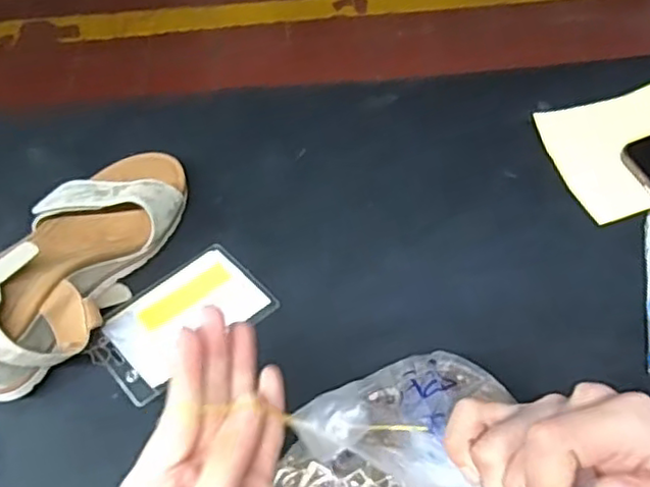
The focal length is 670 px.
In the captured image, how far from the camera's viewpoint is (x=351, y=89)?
2.055ft

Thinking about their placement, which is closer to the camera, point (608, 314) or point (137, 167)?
point (608, 314)

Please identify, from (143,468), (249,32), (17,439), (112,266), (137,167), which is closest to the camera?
(143,468)

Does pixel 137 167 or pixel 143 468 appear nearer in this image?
pixel 143 468

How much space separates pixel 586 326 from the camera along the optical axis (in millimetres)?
473

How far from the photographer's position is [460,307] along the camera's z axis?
0.49 meters

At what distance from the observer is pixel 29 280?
450 millimetres

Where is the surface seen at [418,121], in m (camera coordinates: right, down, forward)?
(0.084, -0.109, 0.596)

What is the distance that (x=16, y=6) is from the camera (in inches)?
75.11

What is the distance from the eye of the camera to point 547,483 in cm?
24.1

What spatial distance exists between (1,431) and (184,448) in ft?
0.73

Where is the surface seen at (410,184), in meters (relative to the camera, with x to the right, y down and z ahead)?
(0.071, -0.049, 0.555)

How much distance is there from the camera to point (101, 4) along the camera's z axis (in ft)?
6.47

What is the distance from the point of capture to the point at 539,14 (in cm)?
183.3

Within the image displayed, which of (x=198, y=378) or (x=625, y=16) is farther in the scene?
(x=625, y=16)

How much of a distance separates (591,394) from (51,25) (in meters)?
1.90

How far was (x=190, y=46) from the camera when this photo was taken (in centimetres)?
174.4

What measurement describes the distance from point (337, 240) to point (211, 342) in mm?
228

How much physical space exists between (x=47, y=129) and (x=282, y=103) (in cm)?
21.5

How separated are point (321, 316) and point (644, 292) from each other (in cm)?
23.3

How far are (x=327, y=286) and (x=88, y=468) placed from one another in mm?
203

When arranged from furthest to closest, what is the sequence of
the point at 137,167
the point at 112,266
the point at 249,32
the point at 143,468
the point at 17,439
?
the point at 249,32, the point at 137,167, the point at 112,266, the point at 17,439, the point at 143,468

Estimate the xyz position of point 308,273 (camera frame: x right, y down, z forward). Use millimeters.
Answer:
(-12, 23, 506)
